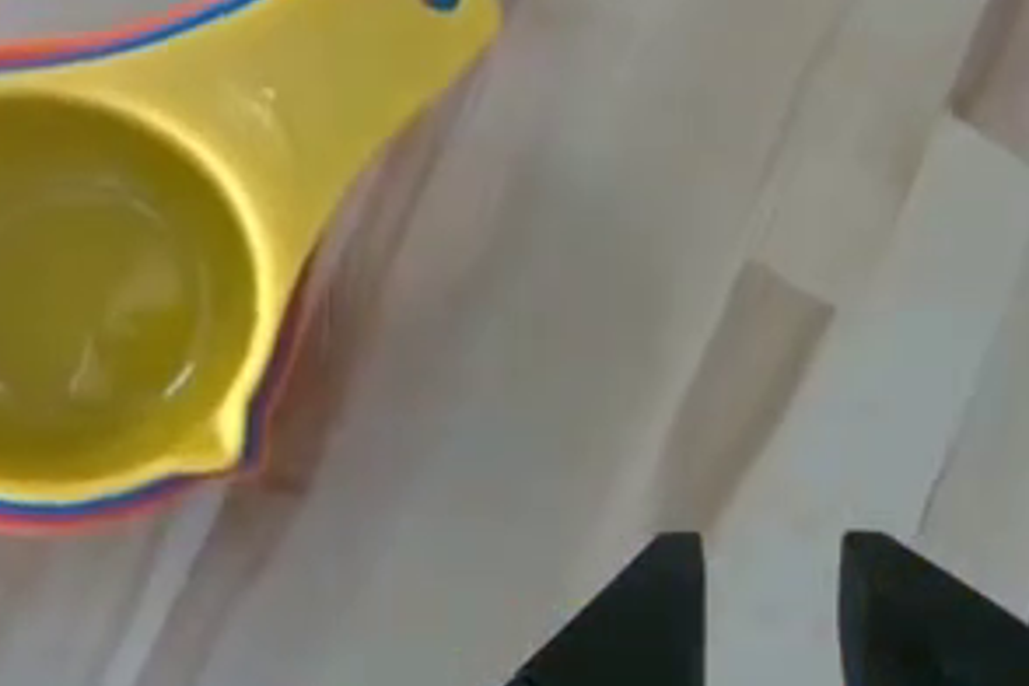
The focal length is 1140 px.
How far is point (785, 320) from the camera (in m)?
0.312
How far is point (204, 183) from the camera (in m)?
0.205
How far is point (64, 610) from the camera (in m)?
0.247
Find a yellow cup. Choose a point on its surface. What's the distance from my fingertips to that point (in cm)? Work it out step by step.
Where the fingertips would meet: at (785, 590), depth ≈ 11.0 cm
Yellow cup: at (54, 204), depth ≈ 21.3 cm
Ahead = object depth - fingertip depth = 21.3 - 11.0 = 10.3 cm
Right of the fingertips ≈ -12.8 cm
Down from the fingertips ≈ -5.4 cm
Straight-line distance = sqrt(ahead^2 + right^2 + down^2) = sqrt(10.3^2 + (-12.8)^2 + (-5.4)^2) = 17.3 cm
